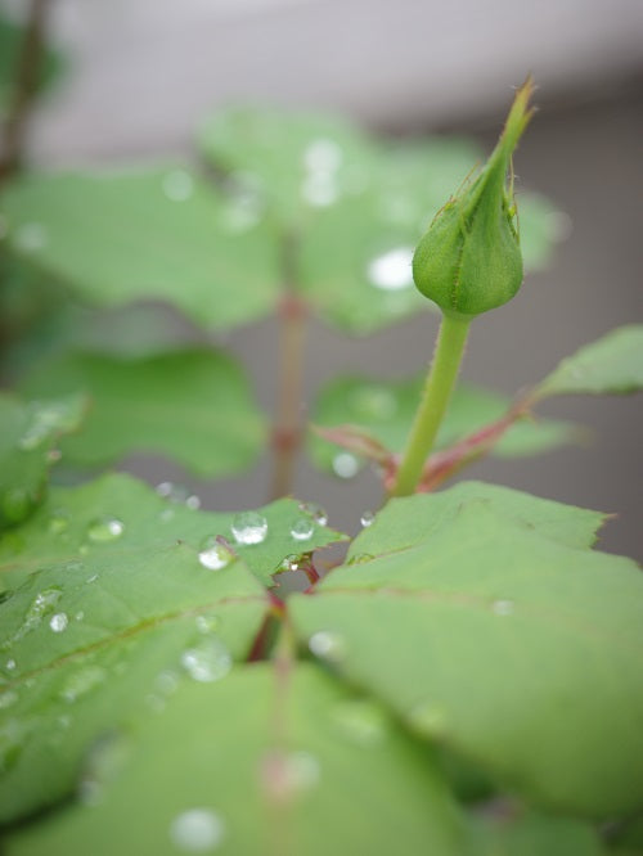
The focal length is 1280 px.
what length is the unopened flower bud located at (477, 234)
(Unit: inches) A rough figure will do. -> 1 in
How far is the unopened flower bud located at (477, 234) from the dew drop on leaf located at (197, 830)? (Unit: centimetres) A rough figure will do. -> 7 cm
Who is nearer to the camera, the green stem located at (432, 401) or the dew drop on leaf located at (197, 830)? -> the dew drop on leaf
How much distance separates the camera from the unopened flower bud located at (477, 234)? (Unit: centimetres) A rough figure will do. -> 14 cm
